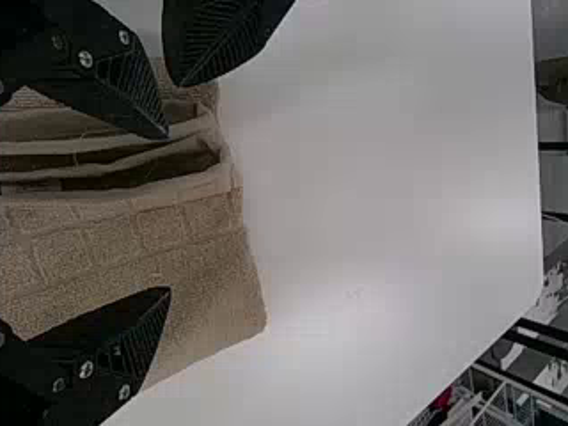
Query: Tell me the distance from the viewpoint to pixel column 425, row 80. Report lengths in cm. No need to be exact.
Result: approximately 43 cm
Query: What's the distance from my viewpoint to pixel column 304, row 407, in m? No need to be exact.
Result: approximately 0.38 m
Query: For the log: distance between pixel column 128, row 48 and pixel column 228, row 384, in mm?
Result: approximately 276 mm
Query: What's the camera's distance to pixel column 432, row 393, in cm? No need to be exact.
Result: approximately 50 cm
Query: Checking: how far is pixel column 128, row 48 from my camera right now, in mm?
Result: approximately 162 mm
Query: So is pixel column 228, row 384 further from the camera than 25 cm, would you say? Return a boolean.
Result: true
